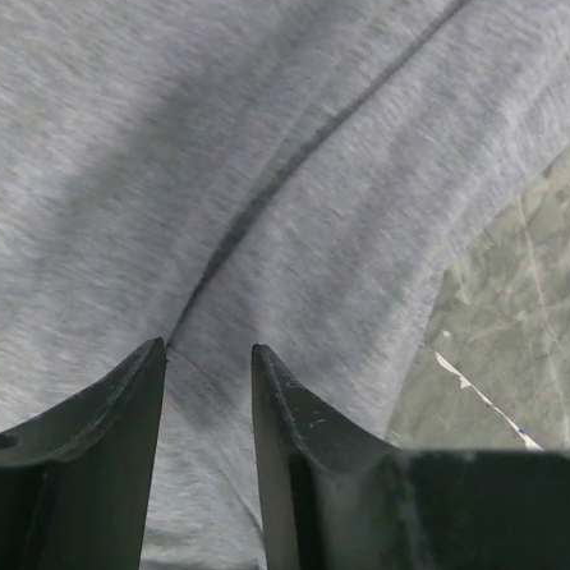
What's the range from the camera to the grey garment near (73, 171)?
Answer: 14.6 centimeters.
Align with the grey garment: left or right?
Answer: Looks like left.
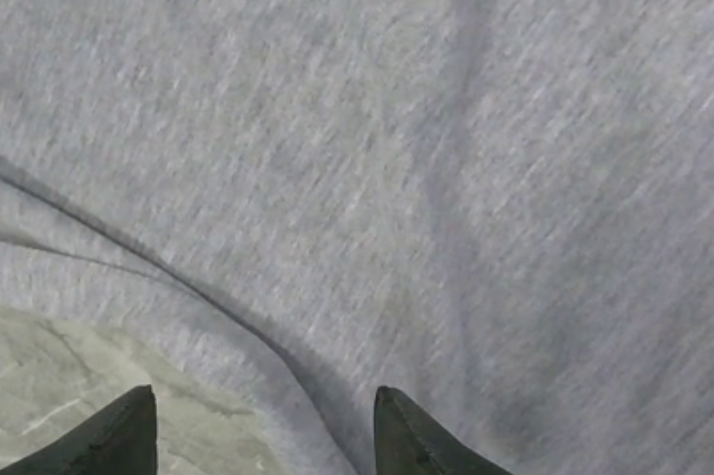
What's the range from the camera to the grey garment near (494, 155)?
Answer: 19.8 centimeters.
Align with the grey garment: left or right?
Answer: Looks like right.
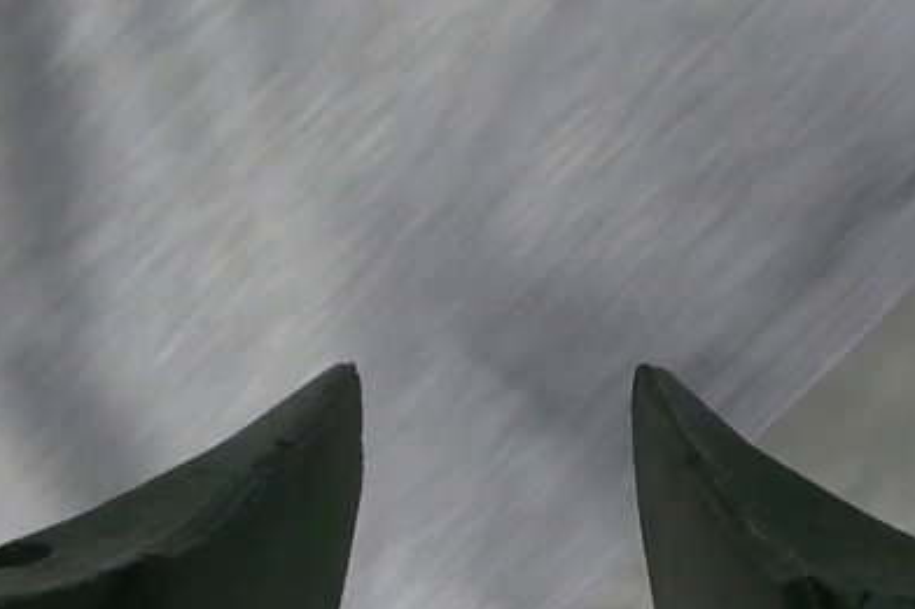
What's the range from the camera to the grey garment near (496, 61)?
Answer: 15.6 centimeters.
